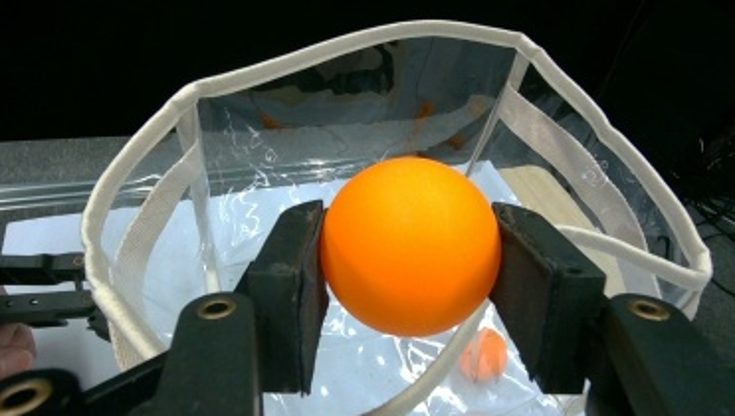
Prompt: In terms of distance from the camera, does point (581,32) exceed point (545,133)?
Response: yes

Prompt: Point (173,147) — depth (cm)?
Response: 23.4 centimetres from the camera.

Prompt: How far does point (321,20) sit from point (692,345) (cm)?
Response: That's roughly 115.1 centimetres.

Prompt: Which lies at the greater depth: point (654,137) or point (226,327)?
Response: Point (654,137) is further.

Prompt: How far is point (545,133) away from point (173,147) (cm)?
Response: Approximately 23.7 centimetres.

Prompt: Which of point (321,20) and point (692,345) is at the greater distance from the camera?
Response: Point (321,20) lies farther out.

